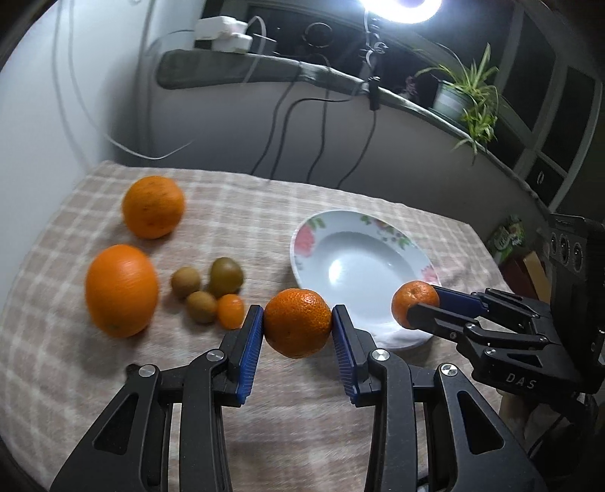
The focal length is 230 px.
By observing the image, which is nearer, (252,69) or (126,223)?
(126,223)

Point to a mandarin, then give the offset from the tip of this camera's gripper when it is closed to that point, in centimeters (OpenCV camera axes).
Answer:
[297,322], offset (0.0, -0.1, -2.6)

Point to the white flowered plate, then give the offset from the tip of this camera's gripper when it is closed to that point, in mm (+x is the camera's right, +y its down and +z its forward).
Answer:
(382, 231), offset (108, -60, 152)

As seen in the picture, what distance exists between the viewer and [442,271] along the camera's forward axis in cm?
30.4

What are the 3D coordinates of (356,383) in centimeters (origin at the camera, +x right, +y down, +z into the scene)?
(2.0, 4.5, 6.9)

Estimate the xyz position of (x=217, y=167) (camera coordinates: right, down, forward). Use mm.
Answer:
(-178, -184, 472)

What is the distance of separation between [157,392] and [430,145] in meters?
0.617

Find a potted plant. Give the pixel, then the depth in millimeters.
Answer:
(465, 94), 374 millimeters

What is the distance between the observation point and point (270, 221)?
28.5 cm

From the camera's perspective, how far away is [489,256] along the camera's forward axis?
1.256 ft

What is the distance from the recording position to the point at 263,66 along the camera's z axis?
1.077 feet

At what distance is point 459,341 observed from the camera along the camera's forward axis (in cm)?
11.1

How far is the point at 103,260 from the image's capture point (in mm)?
122

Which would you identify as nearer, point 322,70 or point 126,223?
point 126,223

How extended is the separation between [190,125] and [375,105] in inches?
14.83

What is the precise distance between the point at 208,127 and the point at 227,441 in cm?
50.2

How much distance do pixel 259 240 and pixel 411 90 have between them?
1179 millimetres

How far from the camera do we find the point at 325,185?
529 mm

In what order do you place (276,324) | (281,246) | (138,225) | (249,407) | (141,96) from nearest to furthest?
(276,324) → (249,407) → (138,225) → (281,246) → (141,96)

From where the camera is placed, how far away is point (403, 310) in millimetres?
156

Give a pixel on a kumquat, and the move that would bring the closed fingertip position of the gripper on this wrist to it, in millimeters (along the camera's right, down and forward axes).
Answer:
(230, 310), offset (-52, 11, 40)

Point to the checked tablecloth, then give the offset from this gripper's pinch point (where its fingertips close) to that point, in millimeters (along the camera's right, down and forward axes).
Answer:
(242, 204), offset (-73, -95, 164)
